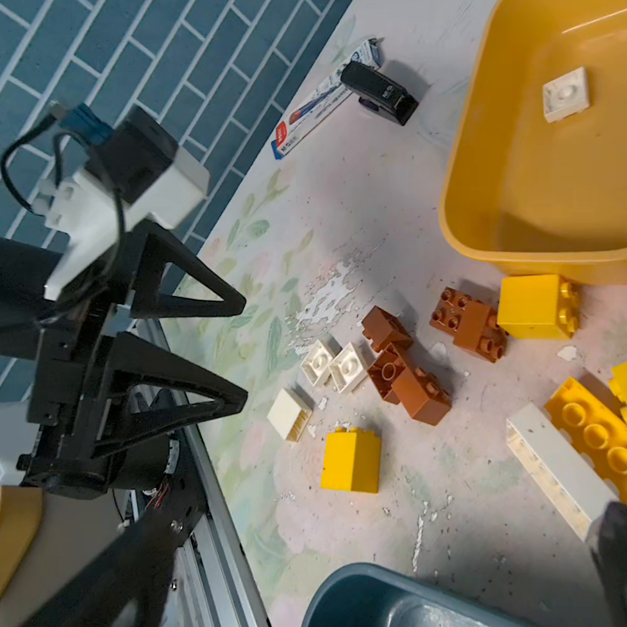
[request] right or left: gripper position relative to the yellow tub located at (583,197) in the photo?
[reply] left
[request] Does pushing the gripper 20 in ahead make its fingertips overshoot the yellow tub located at (583,197)? (Y/N)
[reply] Y
